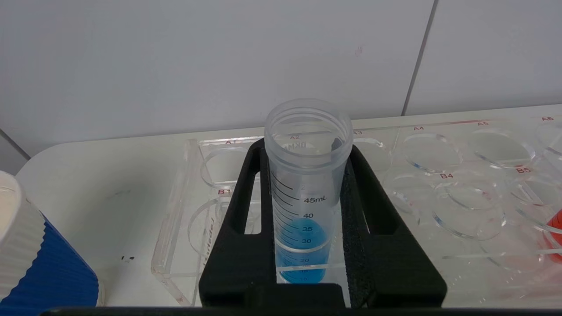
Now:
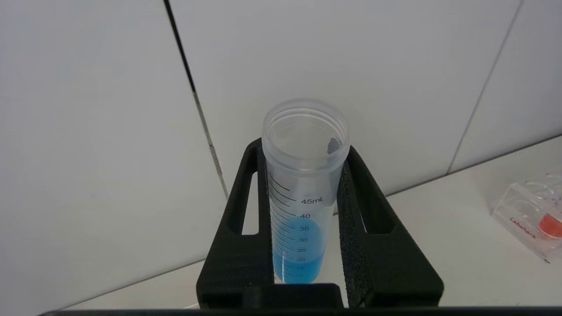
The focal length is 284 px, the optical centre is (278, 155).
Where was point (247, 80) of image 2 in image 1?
out of view
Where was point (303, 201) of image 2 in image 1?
moved
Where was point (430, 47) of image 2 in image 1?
out of view
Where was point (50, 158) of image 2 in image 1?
out of view
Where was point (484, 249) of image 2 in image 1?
out of view
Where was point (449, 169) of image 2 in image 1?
out of view
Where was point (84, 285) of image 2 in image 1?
[176, 102]
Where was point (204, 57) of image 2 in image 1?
out of view
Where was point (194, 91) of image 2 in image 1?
out of view
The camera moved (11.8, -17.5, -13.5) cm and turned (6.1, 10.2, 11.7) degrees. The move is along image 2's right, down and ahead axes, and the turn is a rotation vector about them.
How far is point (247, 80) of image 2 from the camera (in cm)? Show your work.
Same point in image 1: out of view, so can't triangulate
Depth ~ 28.7 cm
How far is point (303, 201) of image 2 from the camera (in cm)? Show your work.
Same point in image 1: it moved, so can't triangulate
Depth ~ 11.2 cm
